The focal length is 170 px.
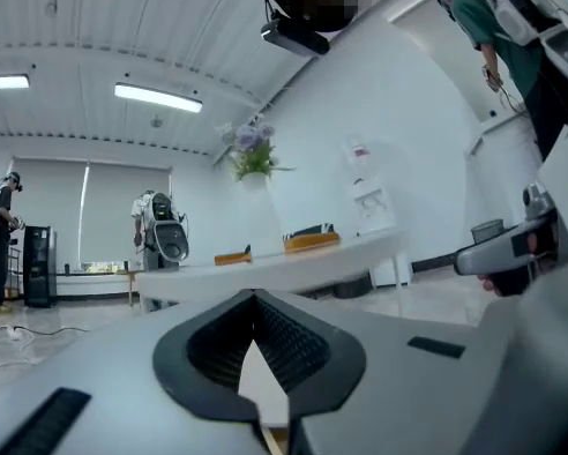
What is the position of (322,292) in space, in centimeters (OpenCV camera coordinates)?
(36.3, 60.3, 161.1)

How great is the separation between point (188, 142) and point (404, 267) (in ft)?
12.637

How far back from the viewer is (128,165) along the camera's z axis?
2396 mm

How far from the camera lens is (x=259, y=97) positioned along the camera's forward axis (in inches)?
90.78

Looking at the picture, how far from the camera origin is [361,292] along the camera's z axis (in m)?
1.333

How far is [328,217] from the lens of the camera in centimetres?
200.0

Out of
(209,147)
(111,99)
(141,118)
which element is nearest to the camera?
(111,99)

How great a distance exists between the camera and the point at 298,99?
1.984 m

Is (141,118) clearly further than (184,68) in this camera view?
Yes

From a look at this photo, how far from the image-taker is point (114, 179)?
7.271 ft

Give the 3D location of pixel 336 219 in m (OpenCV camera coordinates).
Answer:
(0.582, -0.076, 1.938)

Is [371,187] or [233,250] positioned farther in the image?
[233,250]

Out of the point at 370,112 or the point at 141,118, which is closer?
the point at 370,112

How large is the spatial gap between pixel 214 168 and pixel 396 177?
3.574 meters

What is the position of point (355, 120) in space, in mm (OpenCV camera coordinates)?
(793, -1094, 1616)

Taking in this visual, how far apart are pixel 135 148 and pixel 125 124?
0.736 meters

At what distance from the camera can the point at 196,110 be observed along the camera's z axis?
6.119 ft

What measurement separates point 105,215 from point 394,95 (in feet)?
14.504

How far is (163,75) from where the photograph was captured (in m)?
1.329

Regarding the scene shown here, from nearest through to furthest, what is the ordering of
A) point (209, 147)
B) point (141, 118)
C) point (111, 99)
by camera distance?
point (111, 99)
point (141, 118)
point (209, 147)

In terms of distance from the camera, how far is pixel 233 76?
1.847 meters

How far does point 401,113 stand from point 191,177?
3710 millimetres

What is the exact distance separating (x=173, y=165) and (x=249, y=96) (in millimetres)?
2124
